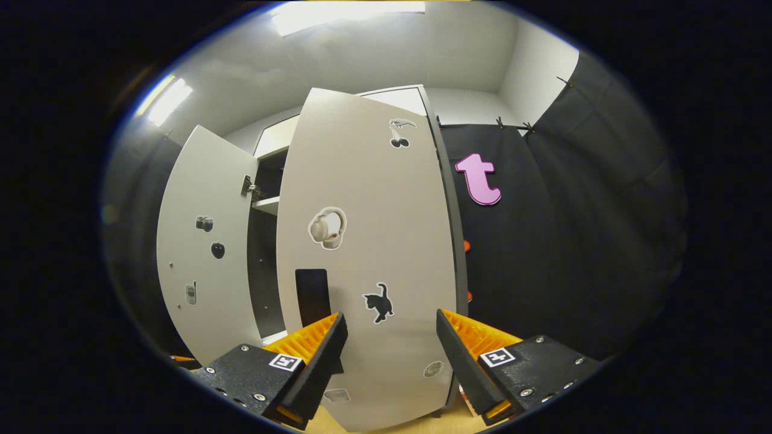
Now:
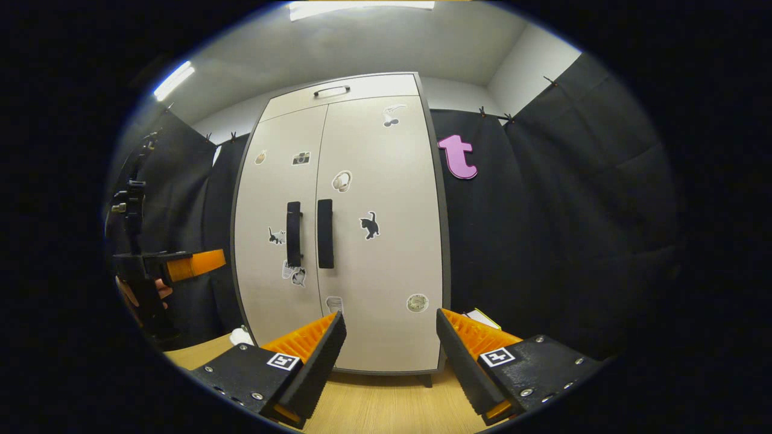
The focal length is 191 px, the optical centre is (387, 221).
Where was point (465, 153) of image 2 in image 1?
[487, 174]
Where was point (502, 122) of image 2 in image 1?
[521, 132]
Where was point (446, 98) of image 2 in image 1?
[458, 110]
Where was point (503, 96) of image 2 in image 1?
[518, 103]
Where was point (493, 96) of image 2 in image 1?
[508, 104]
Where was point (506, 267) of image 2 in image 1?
[533, 300]
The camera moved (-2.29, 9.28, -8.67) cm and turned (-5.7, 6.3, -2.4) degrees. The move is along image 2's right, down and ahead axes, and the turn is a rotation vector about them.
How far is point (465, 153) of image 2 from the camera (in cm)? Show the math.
In image 1: (487, 174)
Lens distortion: too large to triangulate
Depth ~ 87.8 cm
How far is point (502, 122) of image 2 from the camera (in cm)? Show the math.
In image 1: (521, 132)
Lens distortion: too large to triangulate
Depth ~ 89.4 cm
